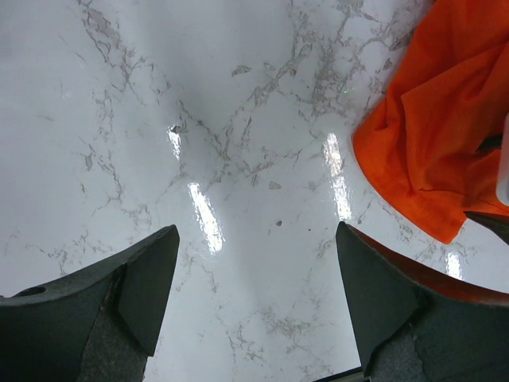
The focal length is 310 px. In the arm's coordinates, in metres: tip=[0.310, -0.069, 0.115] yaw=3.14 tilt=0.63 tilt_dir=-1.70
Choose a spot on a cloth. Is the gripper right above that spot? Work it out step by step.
Cloth: pixel (446, 103)
Where the gripper would land: (244, 182)
Error right in the picture ≈ 0.133 m
Error up in the picture ≈ 0.061 m
Picture right, in the arm's axes = (cos(yaw), sin(yaw)) = (cos(3.14), sin(3.14)) = (-1.000, 0.002)
Picture up, in the arm's axes = (-sin(yaw), cos(yaw)) = (-0.002, -1.000)
Move = error right × picture right + error up × picture up = 0.133 × (-1.000, 0.002) + 0.061 × (-0.002, -1.000) = (-0.133, -0.061) m
Goal = tip + move = (0.310, -0.069) + (-0.133, -0.061) = (0.177, -0.130) m
Distance to move = √((-0.133)² + (-0.061)²) = 0.146 m
Lined up (within 0.02 m)? 0.146 ≥ 0.02, so no
